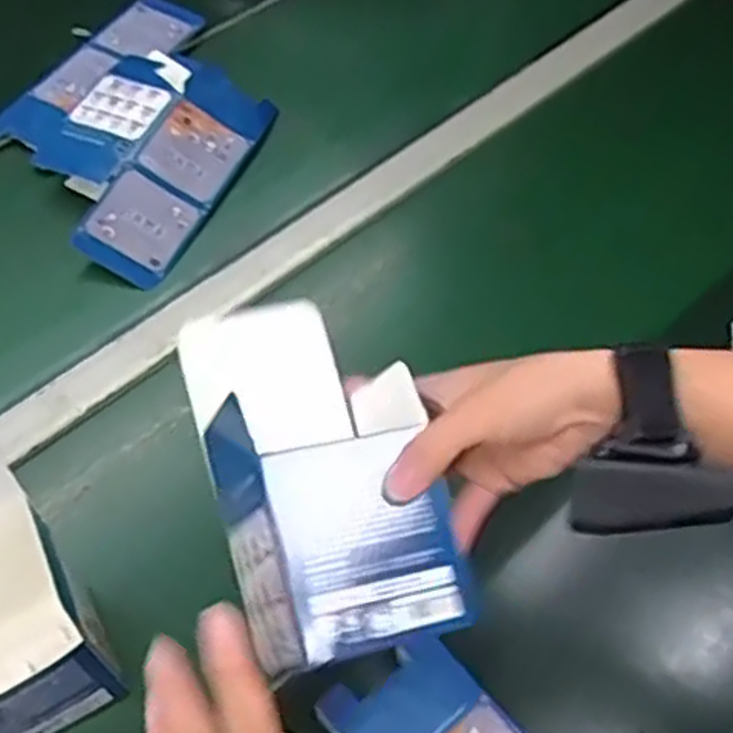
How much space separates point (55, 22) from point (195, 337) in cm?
56.1

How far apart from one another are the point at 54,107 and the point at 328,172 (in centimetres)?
24.9

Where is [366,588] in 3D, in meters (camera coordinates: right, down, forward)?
(0.000, 0.095, 0.382)

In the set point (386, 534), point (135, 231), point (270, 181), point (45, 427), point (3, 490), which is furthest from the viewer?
point (270, 181)

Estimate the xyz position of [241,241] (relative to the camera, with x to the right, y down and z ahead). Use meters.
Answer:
(-0.108, -0.108, 0.771)

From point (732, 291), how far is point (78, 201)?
0.565 metres

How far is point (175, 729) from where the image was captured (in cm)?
36.2

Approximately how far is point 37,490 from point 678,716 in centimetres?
51.5

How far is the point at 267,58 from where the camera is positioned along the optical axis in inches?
40.28

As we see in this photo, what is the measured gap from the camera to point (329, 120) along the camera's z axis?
1144mm

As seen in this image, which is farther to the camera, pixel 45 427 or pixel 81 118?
pixel 81 118

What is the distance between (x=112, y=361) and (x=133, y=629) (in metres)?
0.201

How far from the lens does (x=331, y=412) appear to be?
0.479 m

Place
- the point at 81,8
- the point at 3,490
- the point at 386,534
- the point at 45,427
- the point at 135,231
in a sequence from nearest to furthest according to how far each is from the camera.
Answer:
the point at 386,534, the point at 3,490, the point at 45,427, the point at 135,231, the point at 81,8

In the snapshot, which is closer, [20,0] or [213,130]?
[213,130]

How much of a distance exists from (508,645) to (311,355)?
13.23 inches

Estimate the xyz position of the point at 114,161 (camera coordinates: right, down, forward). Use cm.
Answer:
(-21.0, -17.1, 74.6)

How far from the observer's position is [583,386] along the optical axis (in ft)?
1.342

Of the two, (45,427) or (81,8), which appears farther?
(81,8)

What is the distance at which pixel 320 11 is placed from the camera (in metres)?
0.994

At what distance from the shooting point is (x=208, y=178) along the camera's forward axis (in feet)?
2.526

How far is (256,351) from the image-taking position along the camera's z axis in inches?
19.01

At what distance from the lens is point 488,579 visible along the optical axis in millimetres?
706
